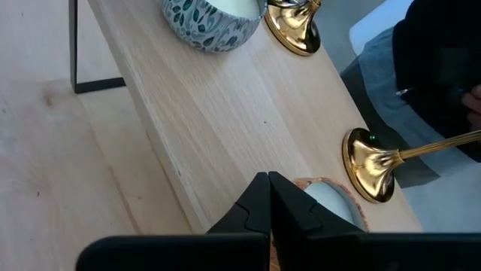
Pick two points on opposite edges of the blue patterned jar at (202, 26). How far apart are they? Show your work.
True span ≈ 5.0 cm
Edges: (170, 26), (258, 26)
Apparent span = 258 - 170 = 88 px
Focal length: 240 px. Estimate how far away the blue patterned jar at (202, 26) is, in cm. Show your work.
Depth = focal length · true span / apparent span = 240 · 5.0 / 88 = 13.6 cm
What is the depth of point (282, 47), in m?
0.206
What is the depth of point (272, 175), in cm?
10.2
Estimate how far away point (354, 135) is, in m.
0.212
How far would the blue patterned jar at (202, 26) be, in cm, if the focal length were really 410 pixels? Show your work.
Depth = focal length · true span / apparent span = 410 · 5.0 / 88 = 23.3 cm
